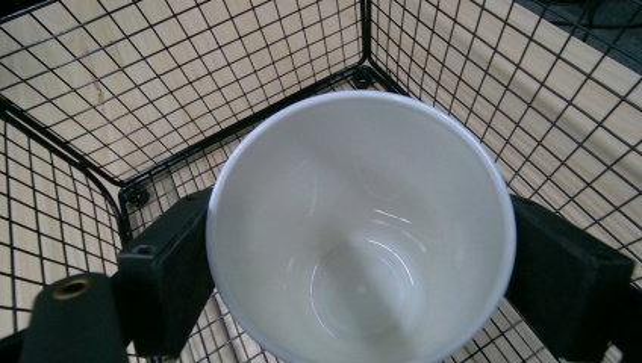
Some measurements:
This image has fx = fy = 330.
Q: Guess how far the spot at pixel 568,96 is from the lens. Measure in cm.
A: ~21.4 cm
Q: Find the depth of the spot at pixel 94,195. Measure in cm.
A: ~22.8 cm
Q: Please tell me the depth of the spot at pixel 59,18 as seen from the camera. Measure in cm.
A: ~35.1 cm
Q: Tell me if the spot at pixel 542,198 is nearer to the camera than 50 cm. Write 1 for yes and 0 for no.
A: 1
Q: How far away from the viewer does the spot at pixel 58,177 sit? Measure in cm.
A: ~24.0 cm
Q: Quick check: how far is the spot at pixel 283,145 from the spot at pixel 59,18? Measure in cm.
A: ~41.0 cm
